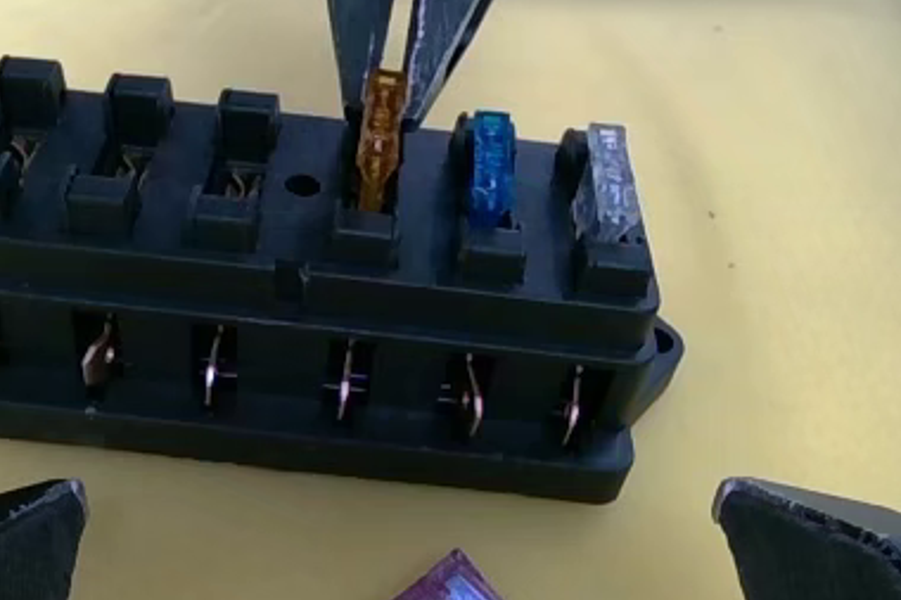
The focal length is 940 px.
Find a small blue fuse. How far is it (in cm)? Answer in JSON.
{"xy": [489, 207], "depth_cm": 11.4}
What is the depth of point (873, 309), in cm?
15.0
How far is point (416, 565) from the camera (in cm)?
12.0
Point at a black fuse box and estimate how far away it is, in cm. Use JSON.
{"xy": [148, 271], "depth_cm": 11.4}
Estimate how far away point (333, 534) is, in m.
0.123
